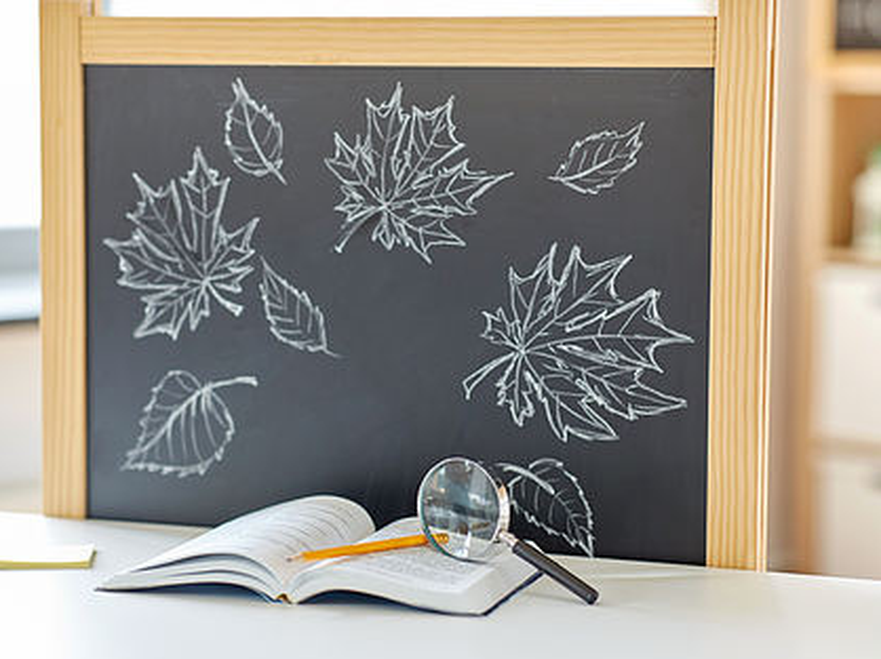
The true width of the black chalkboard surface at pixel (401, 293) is 46.4 centimeters.
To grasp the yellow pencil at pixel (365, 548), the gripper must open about 0.6 centimeters.
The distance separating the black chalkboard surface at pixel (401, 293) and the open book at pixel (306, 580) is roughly 24.7 centimeters.
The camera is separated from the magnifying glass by 113.8 centimeters.
